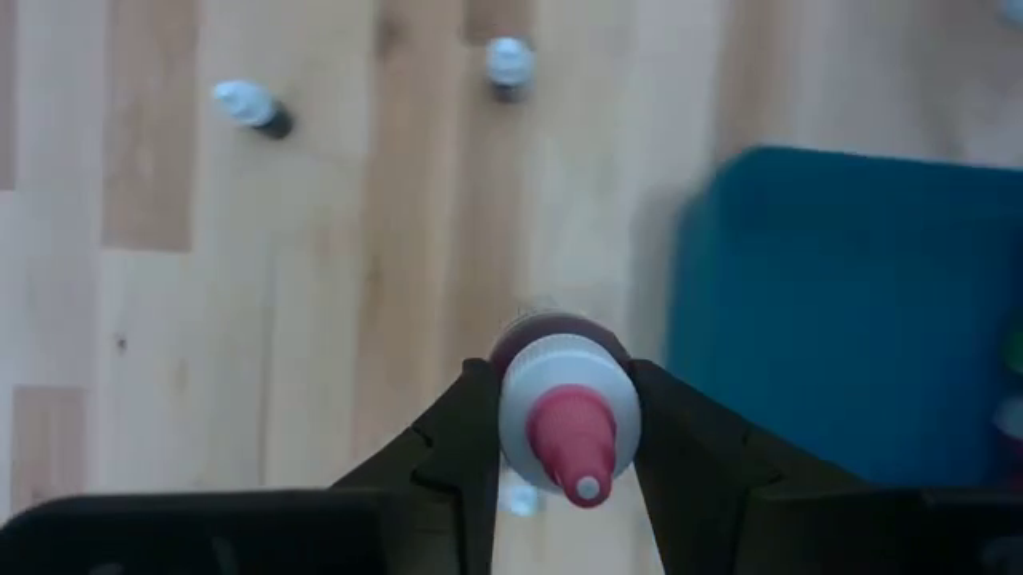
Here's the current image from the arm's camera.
Operator: I'm about to grab the small bottle near (250, 104). How wide is it, in cm? Reply in plain English.
Robot: Something like 1.9 cm.
Operator: how far away is the small bottle near (250, 104) from the camera in this shot
Answer in cm. Reply in plain English.
Robot: The depth is 22.3 cm.
Operator: Distance of the red nozzle near (569, 428) from the lens, in cm? Reply in plain English.
Robot: Estimated at 8.1 cm.
